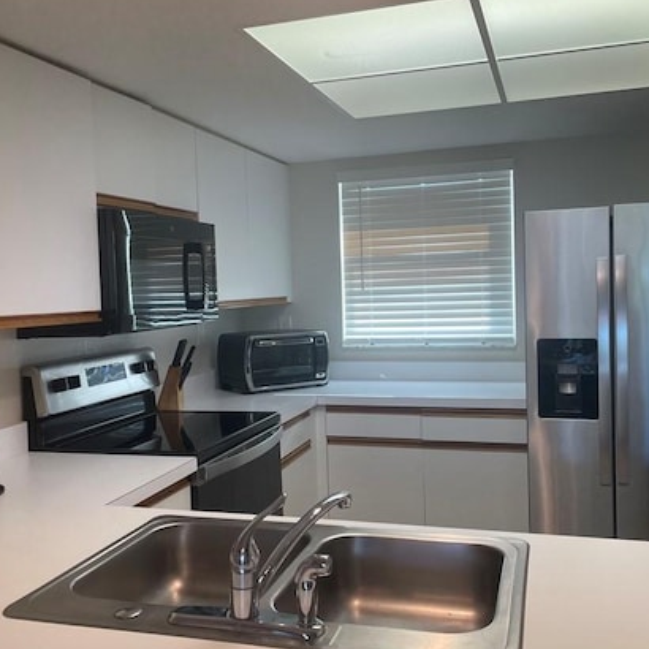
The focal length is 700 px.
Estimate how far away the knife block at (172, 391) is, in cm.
302.1
